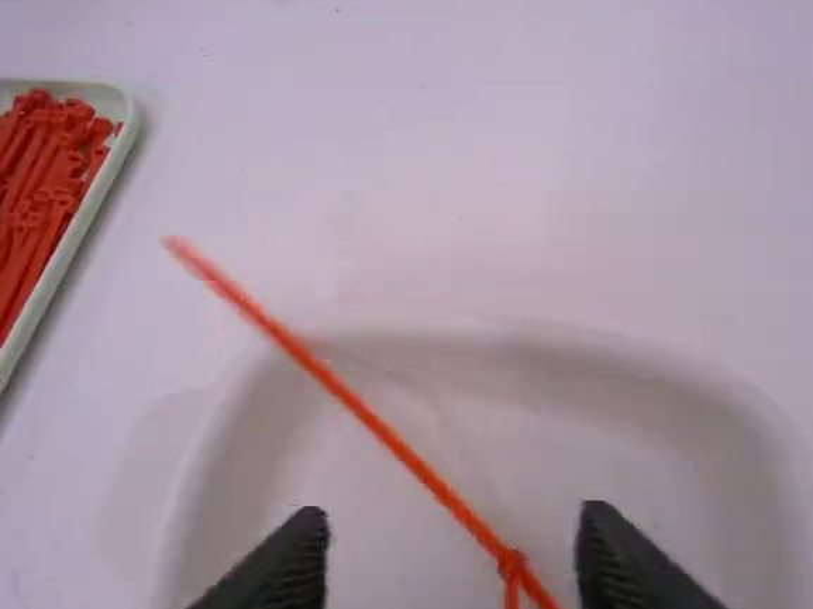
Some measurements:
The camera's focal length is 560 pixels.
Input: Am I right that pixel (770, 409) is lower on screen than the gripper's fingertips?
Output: No.
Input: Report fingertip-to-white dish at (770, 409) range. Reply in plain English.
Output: The white dish at (770, 409) lies roughly 16.1 cm from the fingertips.
